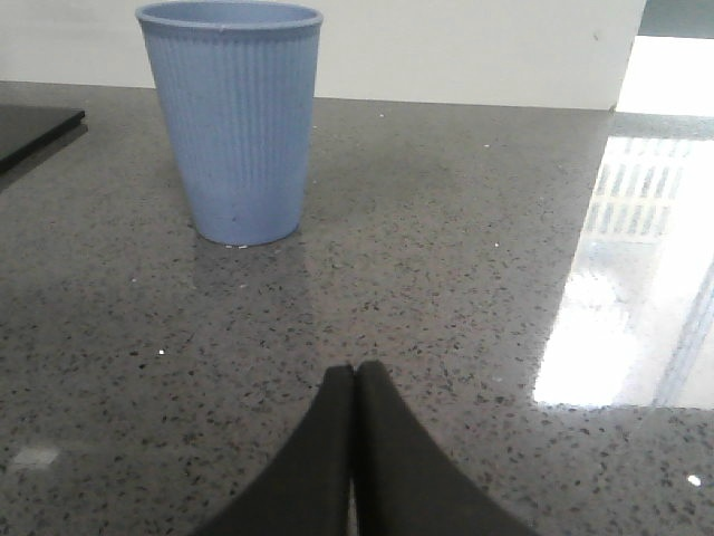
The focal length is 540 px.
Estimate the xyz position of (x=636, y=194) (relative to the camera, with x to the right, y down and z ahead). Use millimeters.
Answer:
(181, -41, 362)

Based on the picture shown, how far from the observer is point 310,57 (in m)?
0.245

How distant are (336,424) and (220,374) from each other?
130 millimetres

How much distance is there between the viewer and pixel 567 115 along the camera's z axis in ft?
1.642

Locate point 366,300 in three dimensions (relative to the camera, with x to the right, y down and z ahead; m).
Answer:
(0.002, 0.020, 0.246)

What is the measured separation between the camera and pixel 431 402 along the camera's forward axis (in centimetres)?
19.4

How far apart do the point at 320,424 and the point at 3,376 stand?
0.550ft

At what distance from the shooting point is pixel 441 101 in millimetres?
543

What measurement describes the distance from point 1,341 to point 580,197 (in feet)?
1.064

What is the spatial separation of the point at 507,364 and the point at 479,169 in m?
0.211

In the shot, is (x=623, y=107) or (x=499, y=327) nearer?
(x=499, y=327)

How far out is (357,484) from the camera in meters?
0.088

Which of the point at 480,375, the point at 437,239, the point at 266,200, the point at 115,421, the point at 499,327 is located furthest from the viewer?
the point at 437,239

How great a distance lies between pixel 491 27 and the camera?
51.0 centimetres

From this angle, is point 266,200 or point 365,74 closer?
point 266,200

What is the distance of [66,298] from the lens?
23.7cm

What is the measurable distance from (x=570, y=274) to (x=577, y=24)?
335mm

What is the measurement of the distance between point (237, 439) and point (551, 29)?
479 millimetres

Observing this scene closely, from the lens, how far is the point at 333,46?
51.8 centimetres

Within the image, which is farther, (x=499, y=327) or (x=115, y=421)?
(x=499, y=327)

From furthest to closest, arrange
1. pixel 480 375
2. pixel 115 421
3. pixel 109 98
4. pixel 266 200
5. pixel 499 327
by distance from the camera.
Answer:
pixel 109 98, pixel 266 200, pixel 499 327, pixel 480 375, pixel 115 421

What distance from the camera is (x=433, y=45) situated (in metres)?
0.518

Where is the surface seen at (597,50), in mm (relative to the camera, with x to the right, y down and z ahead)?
(221, -193, 517)
